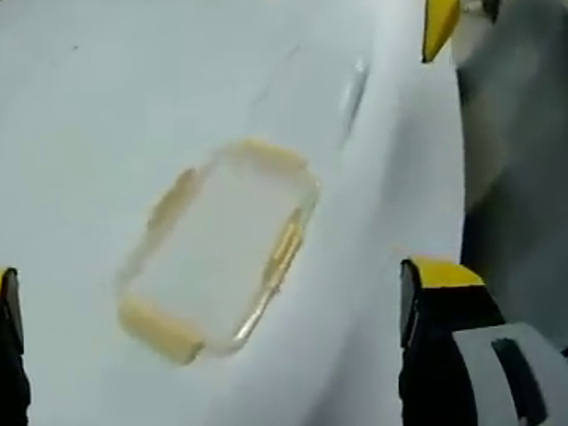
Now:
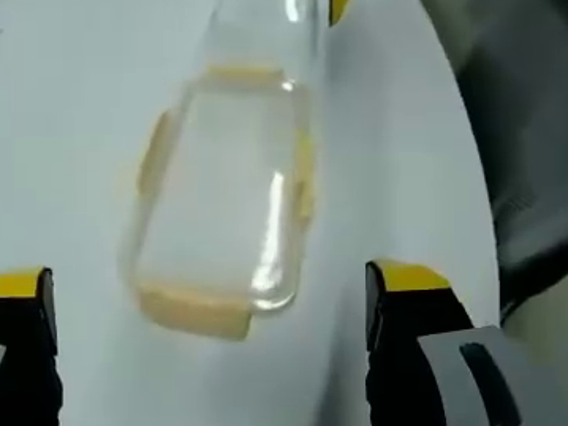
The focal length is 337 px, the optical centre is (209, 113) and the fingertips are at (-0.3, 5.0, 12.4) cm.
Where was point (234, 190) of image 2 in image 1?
[226, 251]
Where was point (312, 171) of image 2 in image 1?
[291, 255]
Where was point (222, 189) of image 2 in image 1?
[216, 247]
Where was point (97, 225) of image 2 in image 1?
[106, 246]
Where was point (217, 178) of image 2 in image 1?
[216, 237]
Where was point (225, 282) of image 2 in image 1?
[192, 318]
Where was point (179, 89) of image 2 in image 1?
[210, 152]
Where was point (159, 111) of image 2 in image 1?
[185, 167]
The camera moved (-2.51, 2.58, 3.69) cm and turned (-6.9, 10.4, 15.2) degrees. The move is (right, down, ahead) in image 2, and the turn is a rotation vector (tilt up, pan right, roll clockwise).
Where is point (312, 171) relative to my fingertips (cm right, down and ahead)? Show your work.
In image 1: (291, 255)
Lens distortion: too large to triangulate
Depth by eye ≈ 21.8 cm
Right of the camera ≈ 6.9 cm
Down from the camera ≈ 3.9 cm
Offset = (right, down, depth) - fingertips = (6.9, 3.9, 21.8) - (-0.3, 5.0, 12.4) = (7.2, -1.1, 9.4) cm
Would closing now pinch that exact spot? no
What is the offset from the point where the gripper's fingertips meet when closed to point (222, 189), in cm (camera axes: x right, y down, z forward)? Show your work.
In image 1: (216, 247)
Lens distortion: too large to triangulate
Depth by eye ≈ 22.3 cm
Right of the camera = (x - centre x) * depth / focal length = (222 - 209) * 22.3 / 337 = 0.9 cm
Down from the camera = (y - centre y) * depth / focal length = (189 - 113) * 22.3 / 337 = 5.0 cm
Offset = (right, down, depth) - fingertips = (0.9, 5.0, 22.3) - (-0.3, 5.0, 12.4) = (1.2, 0.0, 9.9) cm
Would closing now pinch that exact spot? no
